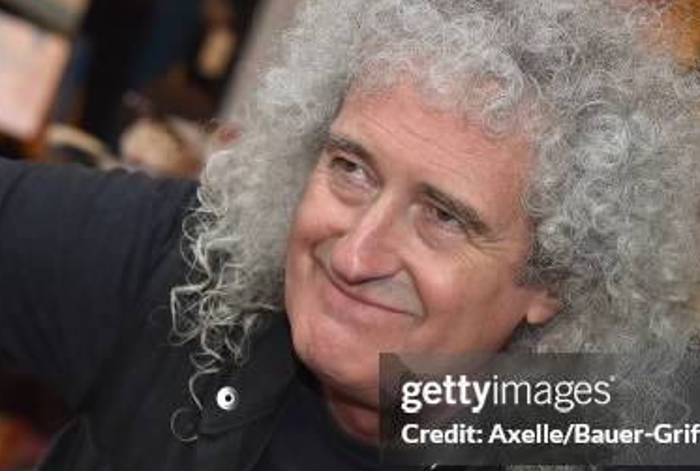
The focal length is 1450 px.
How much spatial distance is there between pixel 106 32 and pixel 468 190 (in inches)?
81.2

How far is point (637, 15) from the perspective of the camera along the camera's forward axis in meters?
1.58

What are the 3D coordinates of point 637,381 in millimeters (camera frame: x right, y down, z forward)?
(309, 158, 1579)

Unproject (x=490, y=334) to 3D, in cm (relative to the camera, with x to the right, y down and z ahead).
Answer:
(15, 10, 153)

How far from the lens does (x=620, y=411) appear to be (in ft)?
5.12

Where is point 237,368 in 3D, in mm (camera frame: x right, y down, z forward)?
(-122, 145, 1571)

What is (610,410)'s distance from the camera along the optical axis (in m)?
1.57

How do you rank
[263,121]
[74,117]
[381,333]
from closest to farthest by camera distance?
[381,333], [263,121], [74,117]

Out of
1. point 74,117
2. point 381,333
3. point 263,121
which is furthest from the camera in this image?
point 74,117

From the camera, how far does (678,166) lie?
1.55 meters

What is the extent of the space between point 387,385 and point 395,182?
0.21 m

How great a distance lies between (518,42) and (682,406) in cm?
44

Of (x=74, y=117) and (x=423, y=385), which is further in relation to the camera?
(x=74, y=117)

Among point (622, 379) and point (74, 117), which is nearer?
point (622, 379)

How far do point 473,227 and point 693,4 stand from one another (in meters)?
0.49

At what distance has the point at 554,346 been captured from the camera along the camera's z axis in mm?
1617

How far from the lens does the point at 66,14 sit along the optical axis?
2.99 m

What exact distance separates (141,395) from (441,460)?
12.9 inches

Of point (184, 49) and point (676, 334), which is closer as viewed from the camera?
point (676, 334)

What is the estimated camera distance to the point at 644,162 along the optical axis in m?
1.53

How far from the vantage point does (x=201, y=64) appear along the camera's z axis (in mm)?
3301

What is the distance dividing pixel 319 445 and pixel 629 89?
0.50 metres

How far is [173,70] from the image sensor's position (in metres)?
3.20
